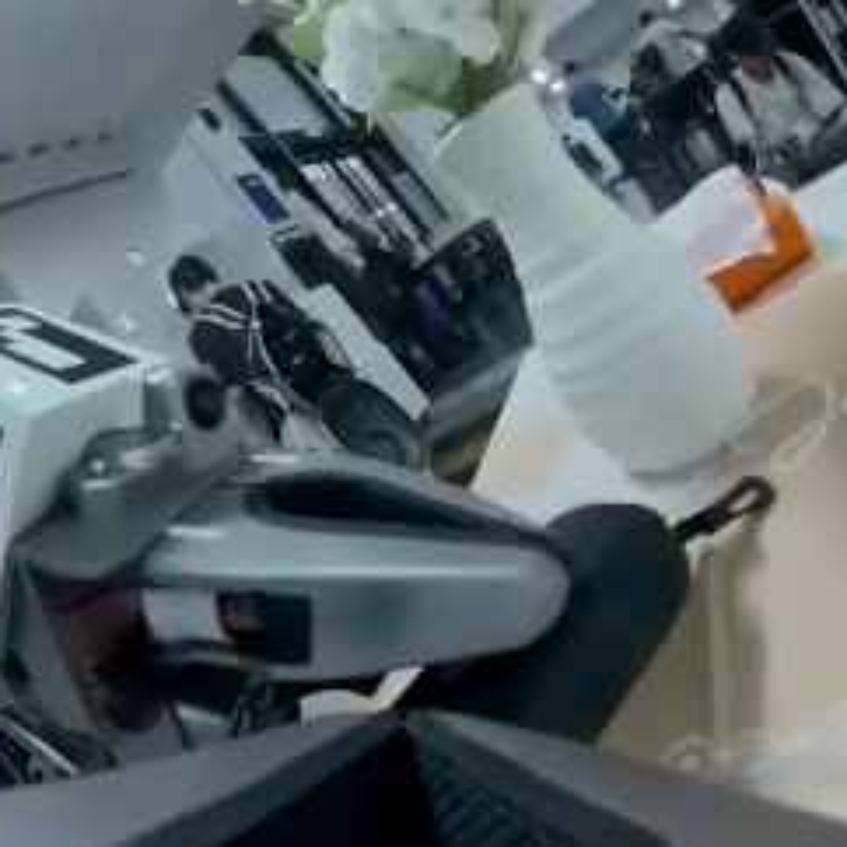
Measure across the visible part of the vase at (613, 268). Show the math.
Physical span: about 7.2 cm
Opposite edges: (533, 322), (658, 239)
Span in the image = sqrt((658 - 533)^2 + (322 - 239)^2) = 150 px
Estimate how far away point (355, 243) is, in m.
3.714
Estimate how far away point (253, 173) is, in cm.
375.3
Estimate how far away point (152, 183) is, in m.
3.021
